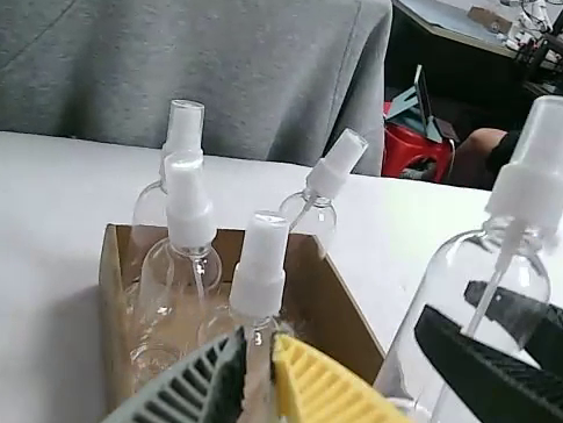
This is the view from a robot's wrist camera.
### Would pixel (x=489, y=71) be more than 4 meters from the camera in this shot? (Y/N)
N

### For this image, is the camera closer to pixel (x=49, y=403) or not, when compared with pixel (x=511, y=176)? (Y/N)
N

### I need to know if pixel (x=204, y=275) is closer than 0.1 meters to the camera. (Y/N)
N

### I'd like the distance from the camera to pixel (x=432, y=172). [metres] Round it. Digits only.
1.7

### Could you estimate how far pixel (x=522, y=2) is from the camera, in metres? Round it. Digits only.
2.1

